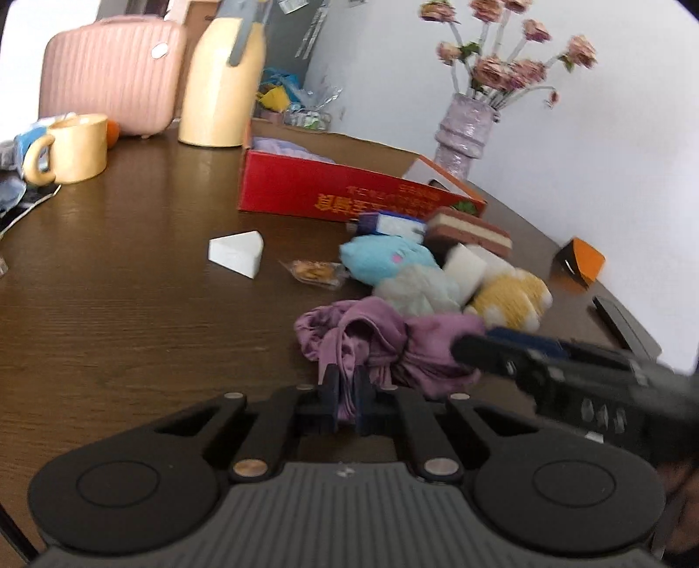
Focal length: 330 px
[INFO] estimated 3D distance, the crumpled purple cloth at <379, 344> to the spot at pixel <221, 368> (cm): 9.5
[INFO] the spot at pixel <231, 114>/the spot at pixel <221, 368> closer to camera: spot at pixel <221, 368>
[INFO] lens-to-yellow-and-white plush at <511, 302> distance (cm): 24.7
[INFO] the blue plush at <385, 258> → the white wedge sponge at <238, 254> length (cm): 12.0
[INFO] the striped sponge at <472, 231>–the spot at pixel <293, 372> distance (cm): 25.1
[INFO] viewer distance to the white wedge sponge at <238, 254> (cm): 24.7
